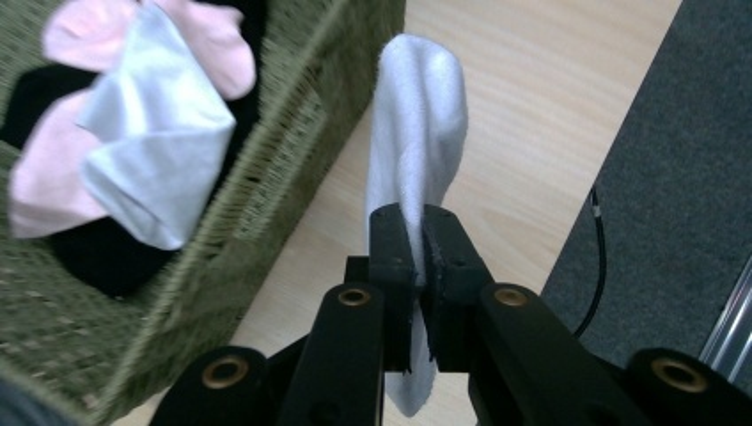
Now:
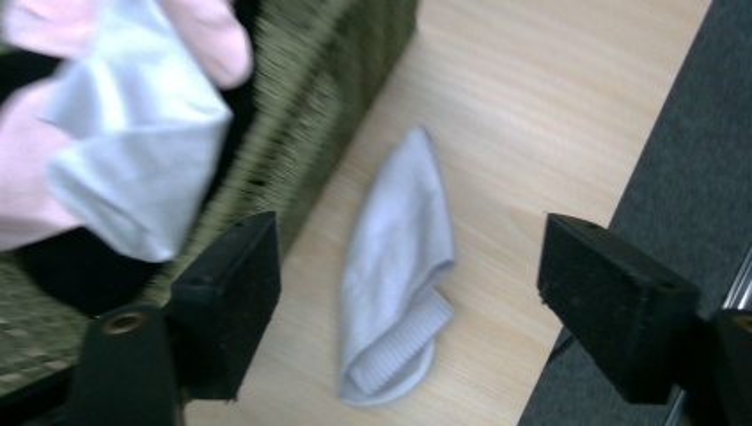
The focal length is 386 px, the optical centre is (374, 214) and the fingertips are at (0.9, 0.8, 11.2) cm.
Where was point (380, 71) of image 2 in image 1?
[368, 87]
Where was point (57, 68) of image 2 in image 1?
[90, 81]
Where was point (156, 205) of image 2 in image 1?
[170, 199]
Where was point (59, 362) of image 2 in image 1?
[85, 330]
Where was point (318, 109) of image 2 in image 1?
[313, 118]
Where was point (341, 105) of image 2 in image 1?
[328, 117]
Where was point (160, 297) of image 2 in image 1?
[169, 281]
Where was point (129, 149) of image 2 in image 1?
[149, 150]
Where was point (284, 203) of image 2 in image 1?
[277, 198]
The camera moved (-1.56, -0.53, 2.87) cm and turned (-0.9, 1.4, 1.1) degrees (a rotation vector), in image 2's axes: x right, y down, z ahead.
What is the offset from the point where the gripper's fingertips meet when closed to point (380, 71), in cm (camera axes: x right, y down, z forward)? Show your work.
Same point in image 1: (368, 87)
Lens distortion: small
Without the rotation = (368, 87) rotated by (0.9, -1.4, -1.1) degrees = (356, 80)
Parallax in x = 356 - 380 = -24 px
Pixels from centre = 356 - 374 = -18 px
Depth = (focal length * move right - pixels from centre * move ahead) / parallax = (386 * (-1.56) - (-18) * 2.87) / (-24) = (-602.16 - (-51.66)) / (-24) = -550.5 / (-24) = 22.9 cm
Right of the camera = (x - centre x) * depth / focal length = (380 - 374) * 22.9 / 386 = 0.4 cm
Down from the camera = (y - centre y) * depth / focal length = (71 - 214) * 22.9 / 386 = -8.5 cm
Offset = (right, down, depth) - fingertips = (0.4, -8.5, 22.9) - (0.9, 0.8, 11.2) = (-0.5, -9.3, 11.7) cm
Would closing now pinch that exact spot? no
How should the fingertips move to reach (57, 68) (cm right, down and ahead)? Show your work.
Same point in image 1: (90, 81)
Lens distortion: small, but the shift is too small to rely on once the turn is undone
Depth: about 23.7 cm
Right of the camera = (x - centre x) * depth / focal length = (57 - 374) * 23.7 / 386 = -19.5 cm
Down from the camera = (y - centre y) * depth / focal length = (68 - 214) * 23.7 / 386 = -9.0 cm
Offset = (right, down, depth) - fingertips = (-19.5, -9.0, 23.7) - (0.9, 0.8, 11.2) = (-20.4, -9.8, 12.5) cm
Would closing now pinch that exact spot? no
